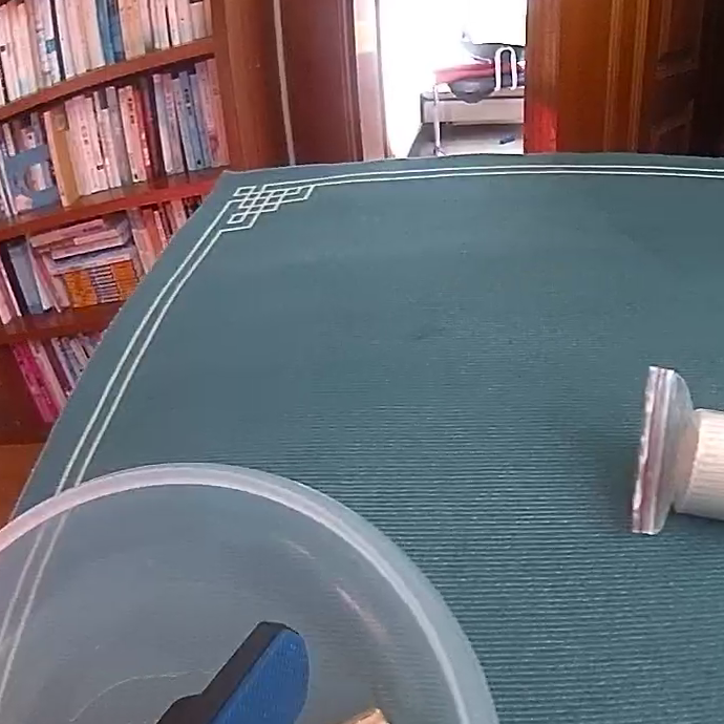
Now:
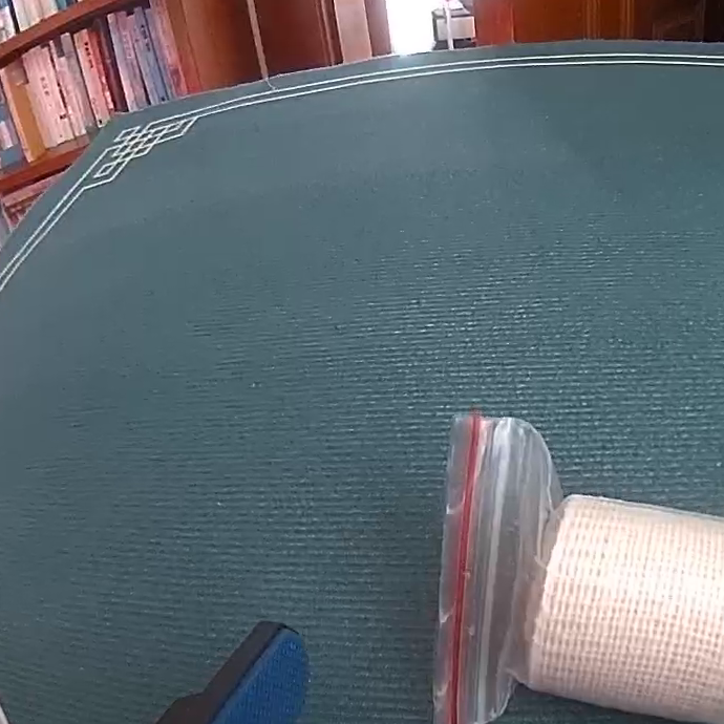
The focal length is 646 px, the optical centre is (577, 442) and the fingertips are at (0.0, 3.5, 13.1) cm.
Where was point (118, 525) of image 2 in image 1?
[372, 451]
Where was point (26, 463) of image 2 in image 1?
[259, 420]
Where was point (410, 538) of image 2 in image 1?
[591, 449]
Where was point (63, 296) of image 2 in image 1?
[245, 312]
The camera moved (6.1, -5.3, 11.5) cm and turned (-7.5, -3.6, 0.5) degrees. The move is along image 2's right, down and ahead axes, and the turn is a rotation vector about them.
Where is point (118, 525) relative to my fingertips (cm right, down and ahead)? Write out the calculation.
In image 1: (372, 451)
Lens distortion: too large to triangulate
Depth by eye ≈ 14.5 cm
Right of the camera ≈ -12.7 cm
Down from the camera ≈ 2.3 cm
From the fingertips = (right, down, depth) − fingertips = (-12.7, 2.3, 14.5) − (0.0, 3.5, 13.1) = (-12.7, -1.2, 1.4) cm
Is that point where the fingertips would close? no
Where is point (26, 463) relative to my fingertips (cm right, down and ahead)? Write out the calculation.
In image 1: (259, 420)
Lens distortion: too large to triangulate
Depth by eye ≈ 15.8 cm
Right of the camera ≈ -18.5 cm
Down from the camera ≈ 0.7 cm
From the fingertips = (right, down, depth) − fingertips = (-18.5, 0.7, 15.8) − (0.0, 3.5, 13.1) = (-18.5, -2.8, 2.7) cm
Is that point where the fingertips would close? no
